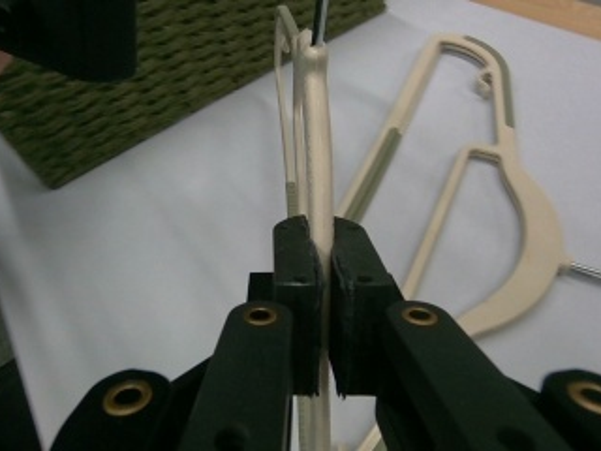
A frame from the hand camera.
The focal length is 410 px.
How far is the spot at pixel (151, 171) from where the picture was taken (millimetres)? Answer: Around 324 millimeters.
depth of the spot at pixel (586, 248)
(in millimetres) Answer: Its depth is about 240 millimeters.
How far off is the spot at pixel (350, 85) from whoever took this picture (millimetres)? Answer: About 361 millimeters from the camera.
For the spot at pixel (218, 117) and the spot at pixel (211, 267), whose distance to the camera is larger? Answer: It would be the spot at pixel (218, 117).
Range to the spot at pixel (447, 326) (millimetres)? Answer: About 71 millimeters.
